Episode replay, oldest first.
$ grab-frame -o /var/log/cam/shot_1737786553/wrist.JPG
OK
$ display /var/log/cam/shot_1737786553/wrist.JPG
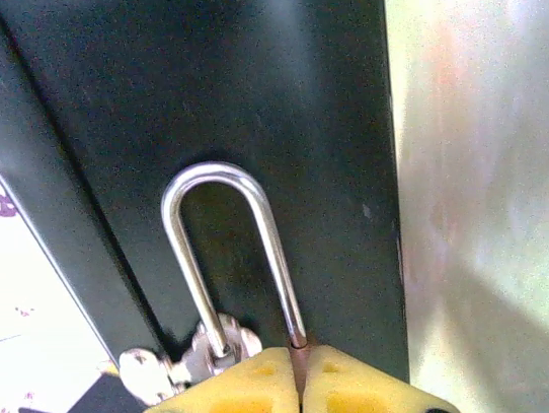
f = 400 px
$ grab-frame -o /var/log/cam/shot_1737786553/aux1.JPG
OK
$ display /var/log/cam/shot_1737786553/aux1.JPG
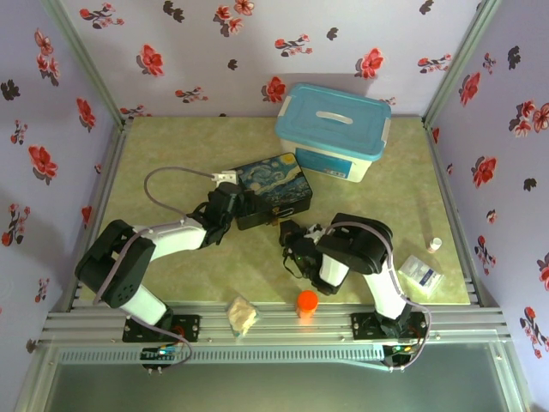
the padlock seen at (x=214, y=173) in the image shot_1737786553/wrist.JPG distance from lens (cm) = 9
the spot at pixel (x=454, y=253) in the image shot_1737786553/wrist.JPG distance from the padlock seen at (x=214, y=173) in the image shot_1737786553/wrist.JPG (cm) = 5
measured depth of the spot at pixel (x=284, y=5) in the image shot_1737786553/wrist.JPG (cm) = 7
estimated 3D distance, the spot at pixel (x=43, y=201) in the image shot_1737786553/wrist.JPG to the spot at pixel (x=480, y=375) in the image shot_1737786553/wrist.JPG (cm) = 10
